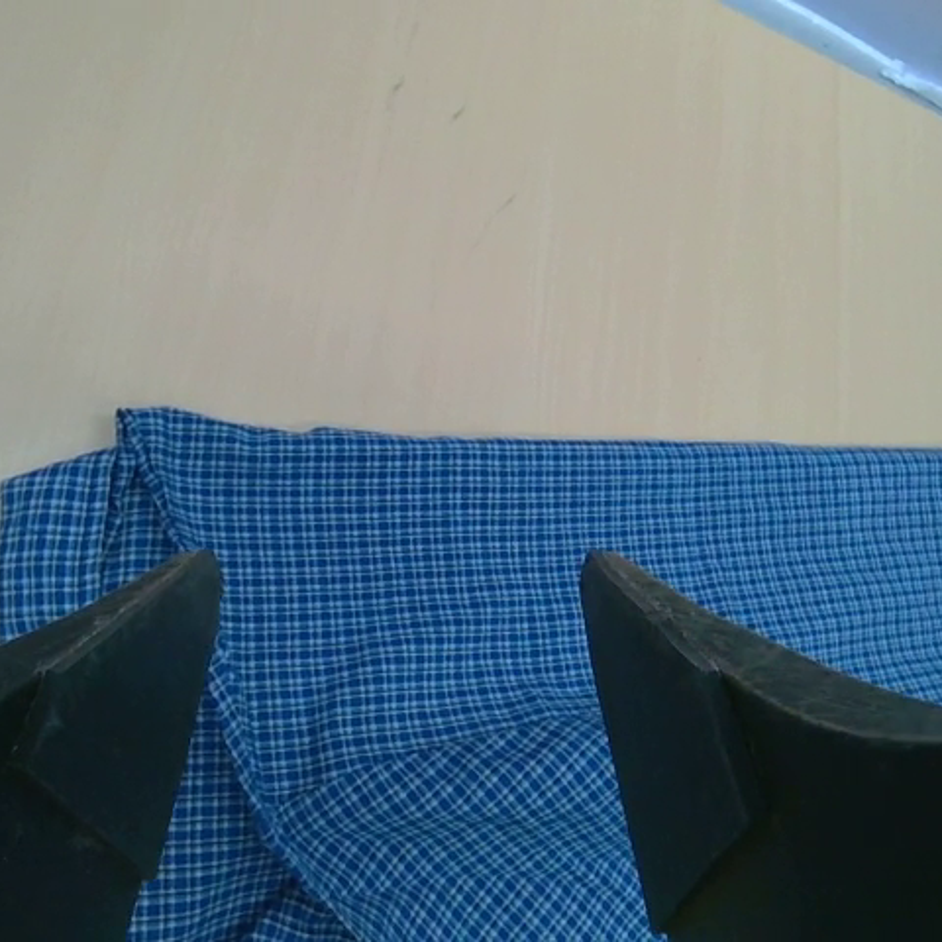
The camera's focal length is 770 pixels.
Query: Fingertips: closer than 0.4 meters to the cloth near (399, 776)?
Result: Yes.
